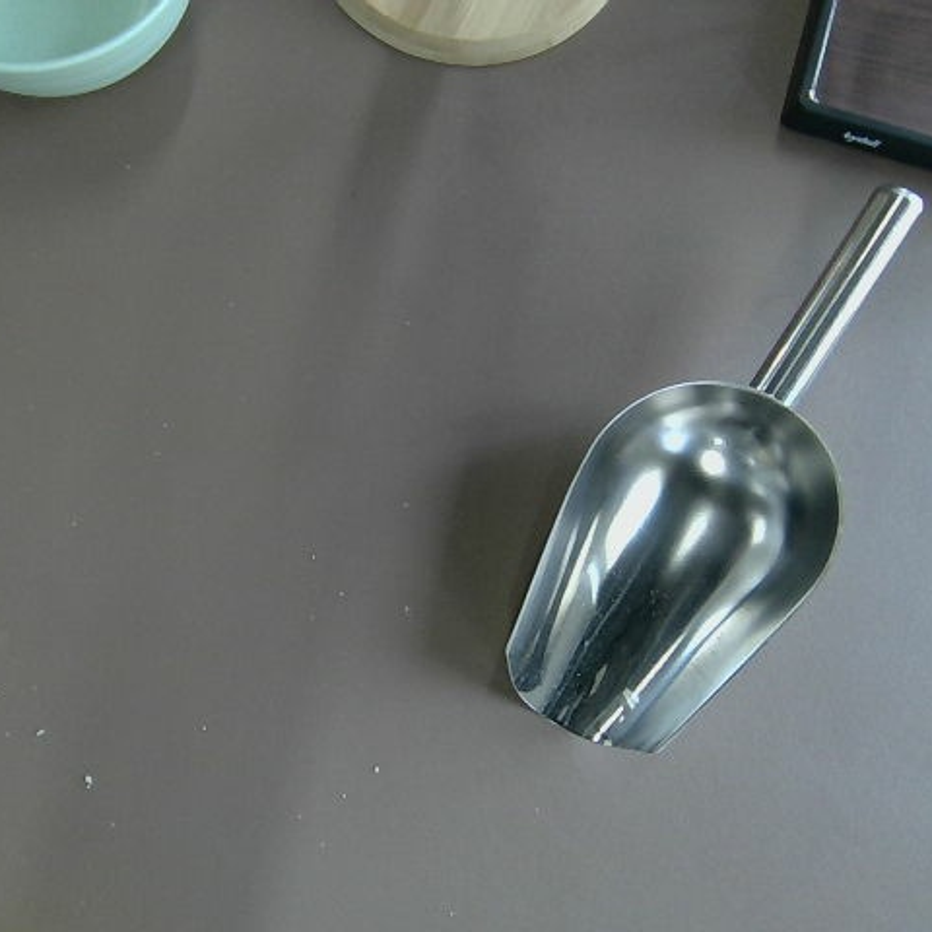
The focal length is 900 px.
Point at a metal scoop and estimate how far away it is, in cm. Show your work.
Pixel: (699, 513)
Edges: (591, 738), (829, 262)
Size in the image = √((829 − 591)² + (738 − 262)²) = 532 px
Real size ≈ 20.3 cm
Depth = focal length × real size / size in the image = 900 × 20.3 / 532 = 34.3 cm
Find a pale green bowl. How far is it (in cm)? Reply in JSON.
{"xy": [22, 47], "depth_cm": 38.3}
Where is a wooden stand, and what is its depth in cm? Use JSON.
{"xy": [441, 30], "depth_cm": 39.0}
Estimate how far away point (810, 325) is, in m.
0.336
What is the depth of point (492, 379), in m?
0.379
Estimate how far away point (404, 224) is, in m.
0.389
